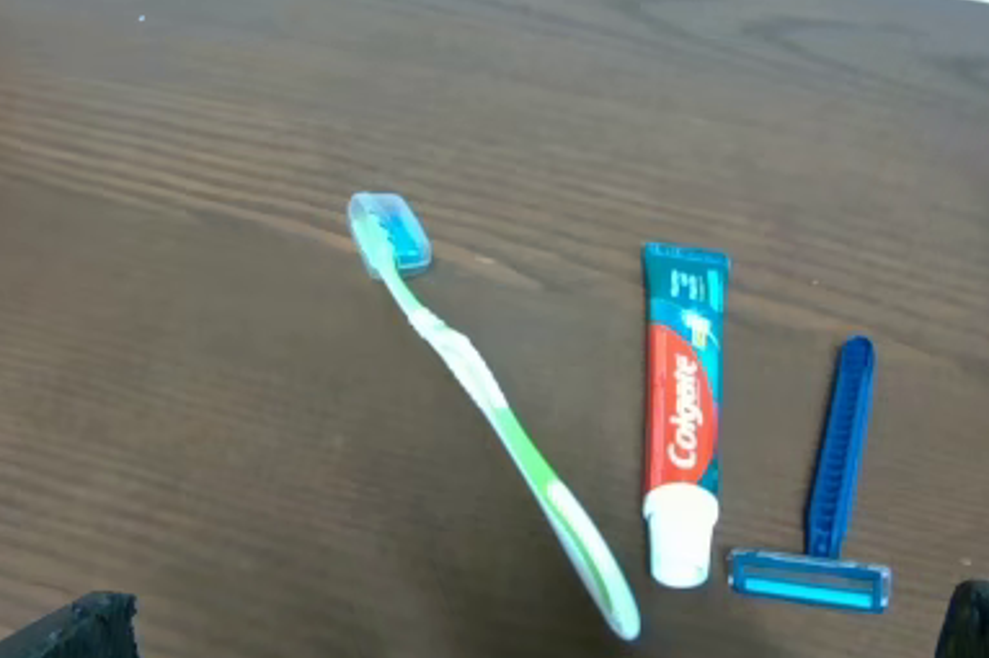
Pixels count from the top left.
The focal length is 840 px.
Query: Should a rope on the toothpaste tube be pulled leftwards to centre it in the frame?
Result: yes
Query: To move the toothpaste tube toward the middle of the image, do I slide it left or right?
Result: left
